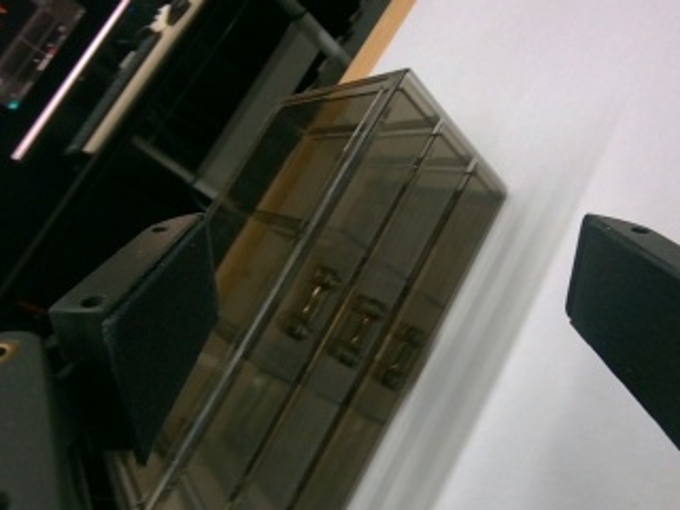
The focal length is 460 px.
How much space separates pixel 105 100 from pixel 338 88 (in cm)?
137.4

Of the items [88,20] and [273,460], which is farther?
[88,20]

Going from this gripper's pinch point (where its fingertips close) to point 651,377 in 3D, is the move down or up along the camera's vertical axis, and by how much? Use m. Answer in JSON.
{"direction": "down", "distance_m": 0.020}

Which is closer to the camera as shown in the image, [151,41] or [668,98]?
[668,98]

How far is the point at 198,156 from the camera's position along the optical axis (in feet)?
5.50

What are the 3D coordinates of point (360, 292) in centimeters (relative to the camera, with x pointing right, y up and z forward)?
(1.0, -1.8, 22.6)

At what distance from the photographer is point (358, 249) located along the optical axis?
0.22 metres

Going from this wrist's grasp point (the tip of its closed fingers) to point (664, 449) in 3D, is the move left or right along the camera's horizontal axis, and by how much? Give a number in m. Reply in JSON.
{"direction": "right", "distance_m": 0.104}

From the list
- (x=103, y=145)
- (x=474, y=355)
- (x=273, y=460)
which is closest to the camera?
(x=273, y=460)

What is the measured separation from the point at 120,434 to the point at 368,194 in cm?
16.3

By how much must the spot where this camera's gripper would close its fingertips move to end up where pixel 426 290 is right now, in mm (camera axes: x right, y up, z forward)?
(32, -17, 140)

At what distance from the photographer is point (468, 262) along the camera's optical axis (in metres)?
0.27

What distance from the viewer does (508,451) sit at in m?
0.20

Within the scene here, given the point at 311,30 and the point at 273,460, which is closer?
the point at 273,460

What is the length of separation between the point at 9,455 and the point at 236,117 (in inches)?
68.19

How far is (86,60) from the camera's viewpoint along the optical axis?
1.46m

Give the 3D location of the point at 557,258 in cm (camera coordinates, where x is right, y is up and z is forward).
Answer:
(11.2, -0.2, 23.2)

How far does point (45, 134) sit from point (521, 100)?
150.7 centimetres

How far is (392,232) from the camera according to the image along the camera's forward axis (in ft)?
0.76

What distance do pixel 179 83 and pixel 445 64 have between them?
1410 mm

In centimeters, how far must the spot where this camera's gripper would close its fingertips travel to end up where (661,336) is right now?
5.4

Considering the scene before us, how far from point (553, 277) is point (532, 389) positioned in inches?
2.30

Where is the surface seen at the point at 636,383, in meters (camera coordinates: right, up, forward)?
(0.057, -0.025, 0.086)

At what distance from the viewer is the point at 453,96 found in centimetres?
36.7

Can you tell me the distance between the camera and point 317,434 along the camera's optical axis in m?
0.23

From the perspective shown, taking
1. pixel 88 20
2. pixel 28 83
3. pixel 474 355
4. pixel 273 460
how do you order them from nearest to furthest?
pixel 273 460 < pixel 474 355 < pixel 28 83 < pixel 88 20

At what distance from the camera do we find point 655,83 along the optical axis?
24.1 centimetres
